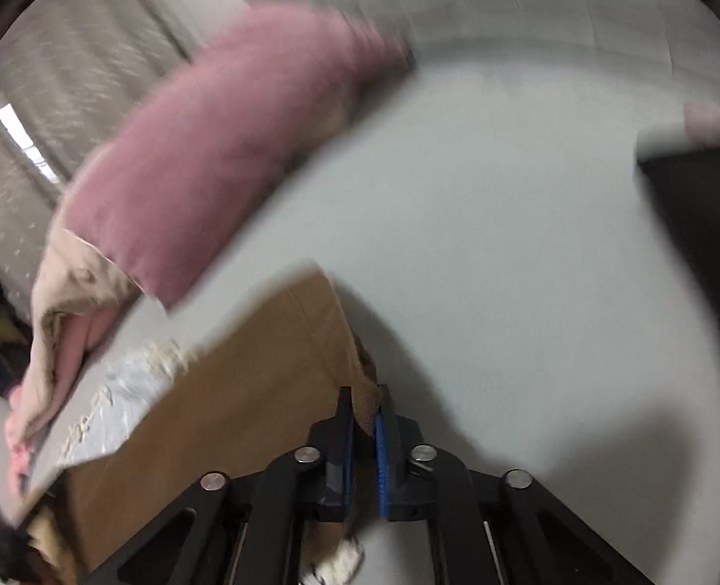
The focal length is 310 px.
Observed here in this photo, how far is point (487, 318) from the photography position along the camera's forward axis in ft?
0.47

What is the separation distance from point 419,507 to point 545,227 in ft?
0.55

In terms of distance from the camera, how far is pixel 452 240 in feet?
0.61

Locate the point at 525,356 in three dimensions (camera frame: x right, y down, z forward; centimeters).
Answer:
(7.5, 2.8, 12.1)

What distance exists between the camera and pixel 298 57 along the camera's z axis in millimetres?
370

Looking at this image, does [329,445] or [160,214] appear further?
[160,214]

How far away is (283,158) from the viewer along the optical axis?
0.40 meters

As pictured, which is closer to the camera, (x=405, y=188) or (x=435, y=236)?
(x=435, y=236)

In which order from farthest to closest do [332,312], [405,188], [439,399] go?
1. [405,188]
2. [332,312]
3. [439,399]

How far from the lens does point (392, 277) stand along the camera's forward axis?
0.19 metres

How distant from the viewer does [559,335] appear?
119mm

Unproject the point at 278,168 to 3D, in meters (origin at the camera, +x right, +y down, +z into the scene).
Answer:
(-0.114, -0.174, 0.394)

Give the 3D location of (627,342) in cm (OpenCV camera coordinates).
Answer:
(12.2, 2.0, 9.8)

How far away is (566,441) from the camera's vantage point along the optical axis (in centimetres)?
9.0

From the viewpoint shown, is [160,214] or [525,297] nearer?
[525,297]

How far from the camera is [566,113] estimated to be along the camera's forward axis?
9.04 inches

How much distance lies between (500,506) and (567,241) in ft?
0.49

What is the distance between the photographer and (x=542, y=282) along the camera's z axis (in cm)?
13.9

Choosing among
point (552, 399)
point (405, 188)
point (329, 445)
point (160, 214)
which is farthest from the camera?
point (160, 214)

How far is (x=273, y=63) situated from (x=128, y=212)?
30.3cm

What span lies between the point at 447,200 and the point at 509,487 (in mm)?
197

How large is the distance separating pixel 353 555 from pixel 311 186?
34.3 centimetres

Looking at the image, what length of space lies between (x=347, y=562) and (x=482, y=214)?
214 mm
